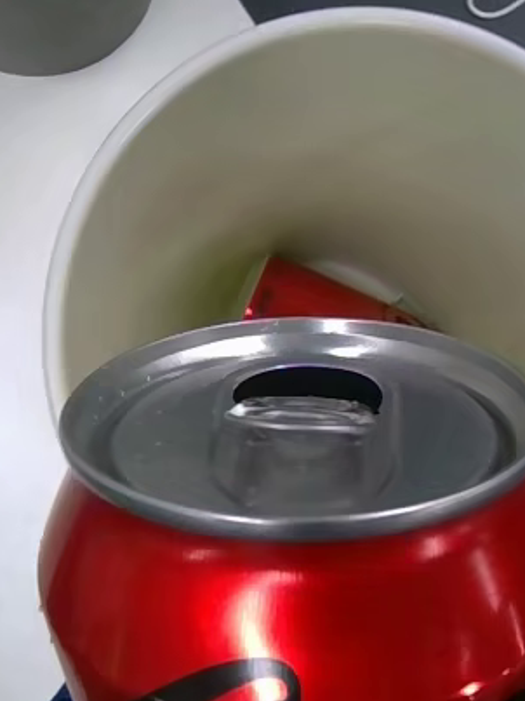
Query: Tell me the distance from the viewpoint to the spot at x=32, y=249.
Result: about 0.451 meters
Query: The spot at x=16, y=216 is further than the spot at x=298, y=54 by how much?
Result: about 0.225 meters
Query: Range to the spot at x=195, y=136?
Result: about 0.247 meters
Query: the depth at the spot at x=117, y=267?
Result: about 0.251 meters
